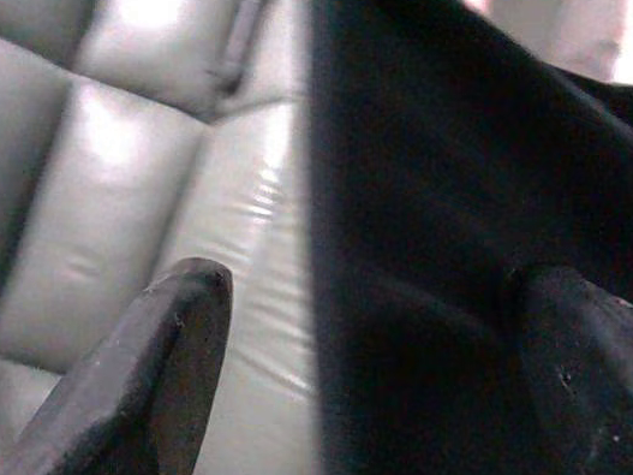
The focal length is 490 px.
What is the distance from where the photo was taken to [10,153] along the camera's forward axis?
867mm

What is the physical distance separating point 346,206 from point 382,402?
35 millimetres

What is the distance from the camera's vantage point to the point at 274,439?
525 mm

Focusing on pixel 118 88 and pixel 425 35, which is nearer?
pixel 425 35

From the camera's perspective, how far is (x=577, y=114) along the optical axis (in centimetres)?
10.8

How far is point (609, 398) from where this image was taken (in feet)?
0.207

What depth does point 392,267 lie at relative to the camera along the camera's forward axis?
9.0 cm

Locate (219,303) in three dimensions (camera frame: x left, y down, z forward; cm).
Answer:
(1.8, 1.3, 9.2)

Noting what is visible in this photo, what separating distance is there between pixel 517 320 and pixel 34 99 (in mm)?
994

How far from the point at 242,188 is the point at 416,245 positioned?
0.685 meters

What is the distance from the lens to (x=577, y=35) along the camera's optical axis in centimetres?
87.7

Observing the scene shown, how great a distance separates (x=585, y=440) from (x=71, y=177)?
96.6 centimetres

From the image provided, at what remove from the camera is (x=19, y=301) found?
34.59 inches

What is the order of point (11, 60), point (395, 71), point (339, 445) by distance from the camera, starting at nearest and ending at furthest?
point (339, 445)
point (395, 71)
point (11, 60)

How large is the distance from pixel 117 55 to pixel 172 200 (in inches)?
11.53

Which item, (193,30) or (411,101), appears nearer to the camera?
(411,101)

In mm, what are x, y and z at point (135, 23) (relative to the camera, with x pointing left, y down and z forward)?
(336, -397, 921)

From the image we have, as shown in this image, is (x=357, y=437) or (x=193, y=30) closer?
(x=357, y=437)

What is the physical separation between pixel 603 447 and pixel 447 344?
0.033 m

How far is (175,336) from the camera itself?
0.231 feet

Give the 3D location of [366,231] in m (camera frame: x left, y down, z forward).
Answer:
(-0.009, -0.001, 0.088)

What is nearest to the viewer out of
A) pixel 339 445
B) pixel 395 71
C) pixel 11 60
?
pixel 339 445

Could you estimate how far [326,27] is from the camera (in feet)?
0.289
